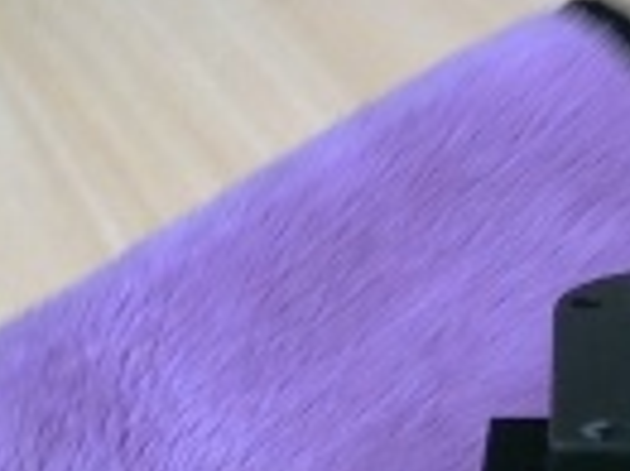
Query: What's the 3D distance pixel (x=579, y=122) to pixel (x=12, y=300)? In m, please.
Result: 0.102 m.
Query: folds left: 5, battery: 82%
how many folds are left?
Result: There are 5 folds left.
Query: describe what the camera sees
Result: A fuzzy purple piece of fabric lies diagonally across a pale wood-look surface, with a dark gripper part at the lower right and a bit of something black in the top right corner.
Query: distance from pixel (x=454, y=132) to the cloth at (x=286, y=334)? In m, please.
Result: 0.044 m.
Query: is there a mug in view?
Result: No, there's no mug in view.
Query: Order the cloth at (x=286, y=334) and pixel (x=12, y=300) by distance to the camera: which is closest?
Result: The cloth at (x=286, y=334).
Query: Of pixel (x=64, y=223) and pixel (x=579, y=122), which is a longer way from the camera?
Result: Pixel (x=64, y=223).
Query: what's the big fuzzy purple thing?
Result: It looks like a piece of plush fabric.
